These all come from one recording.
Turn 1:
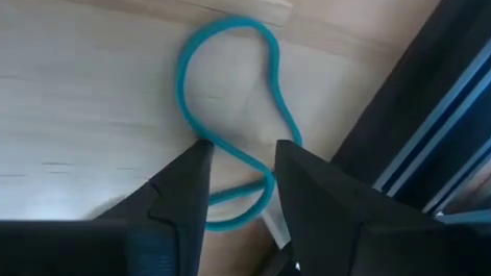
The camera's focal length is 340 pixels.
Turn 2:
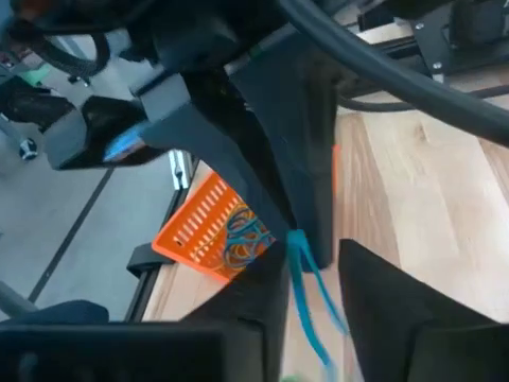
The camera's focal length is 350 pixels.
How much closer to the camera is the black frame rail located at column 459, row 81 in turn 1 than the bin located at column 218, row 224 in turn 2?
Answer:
23.5 cm
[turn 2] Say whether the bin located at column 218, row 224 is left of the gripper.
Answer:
Yes
